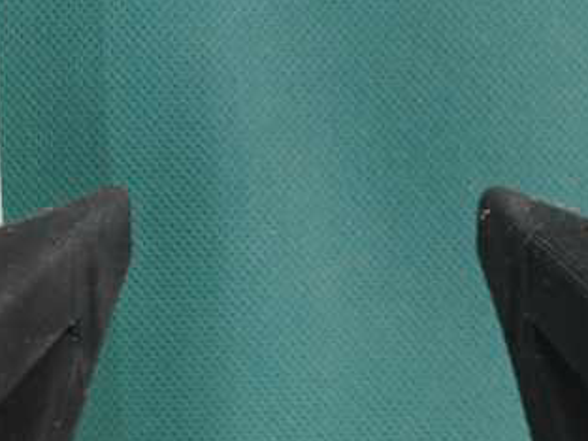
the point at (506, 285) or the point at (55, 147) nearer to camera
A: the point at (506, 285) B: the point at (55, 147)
A: the point at (506, 285)
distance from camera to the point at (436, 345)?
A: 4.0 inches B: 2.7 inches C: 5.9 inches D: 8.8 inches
D: 8.8 inches
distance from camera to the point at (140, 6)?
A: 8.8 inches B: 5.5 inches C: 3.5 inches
A: 8.8 inches
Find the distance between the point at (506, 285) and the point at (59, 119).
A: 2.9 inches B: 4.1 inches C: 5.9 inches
B: 4.1 inches
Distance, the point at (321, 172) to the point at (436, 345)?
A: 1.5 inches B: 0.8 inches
A: 1.5 inches
